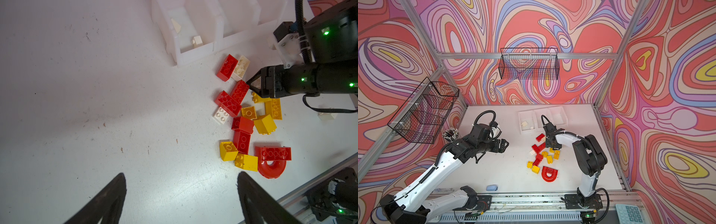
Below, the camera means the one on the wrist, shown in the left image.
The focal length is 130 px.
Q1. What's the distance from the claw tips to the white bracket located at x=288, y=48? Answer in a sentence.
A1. The Euclidean distance from the gripper fingertips to the white bracket located at x=288, y=48 is 13.8 inches.

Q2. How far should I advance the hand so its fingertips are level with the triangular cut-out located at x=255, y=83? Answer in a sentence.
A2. Depth-wise, along the approach, the triangular cut-out located at x=255, y=83 lies in front of the fingers by 10.7 inches.

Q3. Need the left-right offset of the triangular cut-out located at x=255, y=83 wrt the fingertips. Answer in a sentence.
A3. With respect to the gripper tips, the lateral displacement of the triangular cut-out located at x=255, y=83 is 8.2 inches right.

